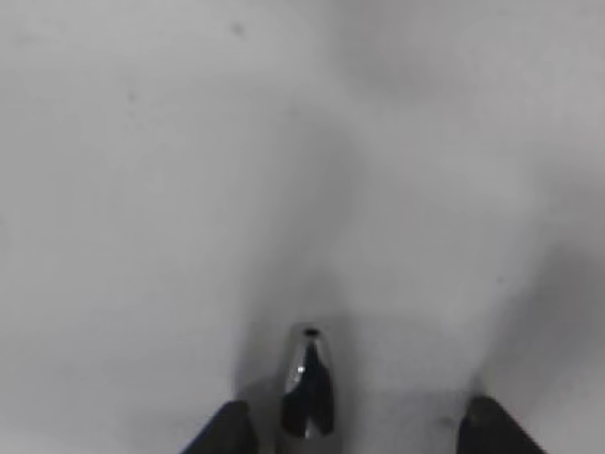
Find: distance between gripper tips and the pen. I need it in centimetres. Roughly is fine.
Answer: 1 cm
